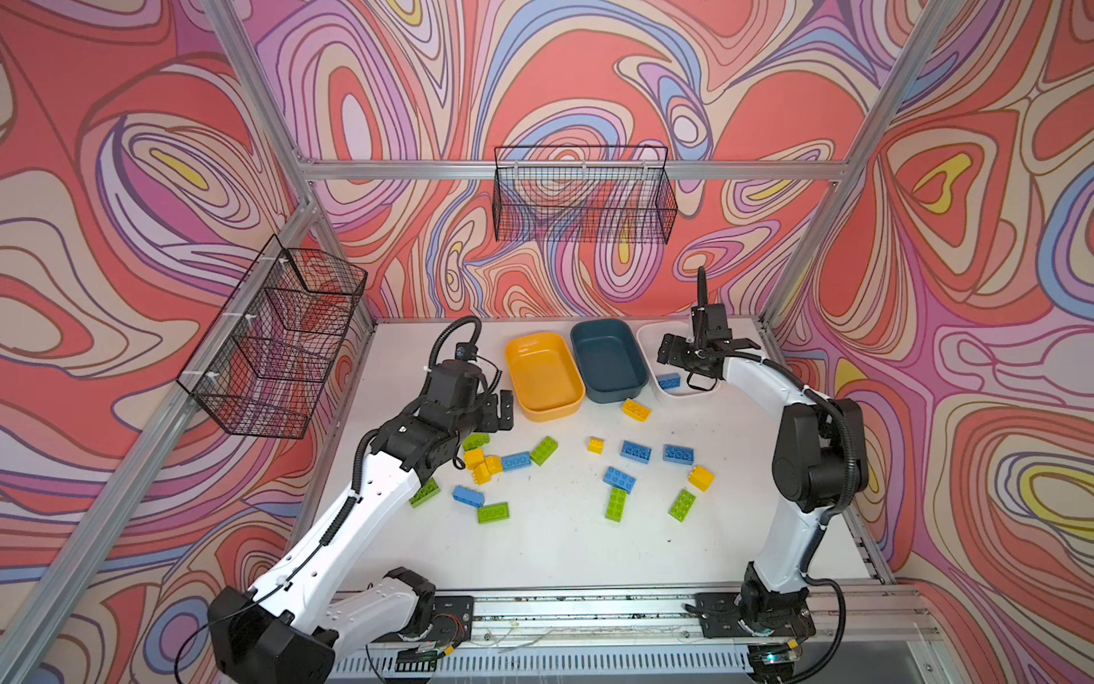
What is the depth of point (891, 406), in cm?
82.2
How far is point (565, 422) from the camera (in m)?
1.018
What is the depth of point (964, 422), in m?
0.677
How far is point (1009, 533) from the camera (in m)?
0.610
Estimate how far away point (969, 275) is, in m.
0.673
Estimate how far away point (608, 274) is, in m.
1.181
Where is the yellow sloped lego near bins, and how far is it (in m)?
(634, 409), 1.025 m
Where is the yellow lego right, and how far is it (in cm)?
(700, 477), 90.9 cm
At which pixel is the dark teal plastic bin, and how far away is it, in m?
(612, 352), 1.143 m
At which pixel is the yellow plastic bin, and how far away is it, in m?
(548, 381), 1.101 m
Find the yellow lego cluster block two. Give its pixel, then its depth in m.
(492, 465), 0.918 m
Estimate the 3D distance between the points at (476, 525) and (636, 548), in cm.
32.5
